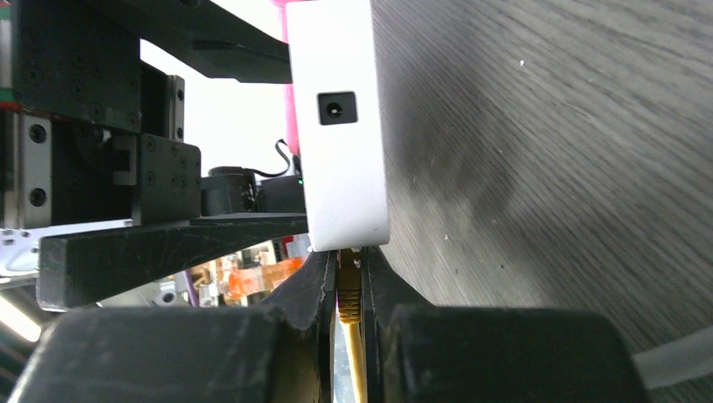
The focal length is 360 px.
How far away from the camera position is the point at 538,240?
3.95 inches

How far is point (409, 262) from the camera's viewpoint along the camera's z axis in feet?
0.662

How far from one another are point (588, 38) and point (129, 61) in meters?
0.156

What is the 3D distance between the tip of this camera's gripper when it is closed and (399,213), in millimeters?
59

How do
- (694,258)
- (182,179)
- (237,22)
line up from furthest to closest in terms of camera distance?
(182,179) → (237,22) → (694,258)

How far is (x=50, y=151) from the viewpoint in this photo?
118mm

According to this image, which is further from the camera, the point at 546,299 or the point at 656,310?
the point at 546,299

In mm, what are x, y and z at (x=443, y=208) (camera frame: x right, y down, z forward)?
(35, 2, 151)

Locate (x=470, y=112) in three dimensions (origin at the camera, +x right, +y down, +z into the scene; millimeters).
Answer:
(37, -30, 120)

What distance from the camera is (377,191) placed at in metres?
0.100

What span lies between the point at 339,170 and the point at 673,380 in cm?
8.5

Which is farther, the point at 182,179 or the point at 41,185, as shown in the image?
the point at 182,179

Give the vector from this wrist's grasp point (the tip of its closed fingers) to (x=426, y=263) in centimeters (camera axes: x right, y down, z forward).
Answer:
(3.6, 1.3, 2.8)

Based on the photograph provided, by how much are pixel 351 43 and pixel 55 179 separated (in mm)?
114

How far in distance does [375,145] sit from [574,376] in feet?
0.246

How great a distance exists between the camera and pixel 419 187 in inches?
6.71

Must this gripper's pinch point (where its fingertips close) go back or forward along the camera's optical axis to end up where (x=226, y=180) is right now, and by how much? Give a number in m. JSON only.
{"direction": "forward", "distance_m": 0.278}

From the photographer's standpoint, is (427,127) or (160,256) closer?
(160,256)

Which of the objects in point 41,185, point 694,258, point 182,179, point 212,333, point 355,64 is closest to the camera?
point 212,333

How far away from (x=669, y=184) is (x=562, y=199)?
0.025 m

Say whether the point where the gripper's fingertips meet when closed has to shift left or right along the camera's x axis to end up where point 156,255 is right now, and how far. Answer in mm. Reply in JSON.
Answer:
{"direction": "left", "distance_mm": 69}

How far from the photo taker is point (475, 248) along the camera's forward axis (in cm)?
13.2

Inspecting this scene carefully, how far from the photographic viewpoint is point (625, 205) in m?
0.074

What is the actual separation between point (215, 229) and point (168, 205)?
0.040m

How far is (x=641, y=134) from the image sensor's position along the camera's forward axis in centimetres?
6.8

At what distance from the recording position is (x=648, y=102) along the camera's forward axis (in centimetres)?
6.6

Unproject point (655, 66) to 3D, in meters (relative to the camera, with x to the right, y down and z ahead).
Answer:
(0.053, -0.024, 0.064)
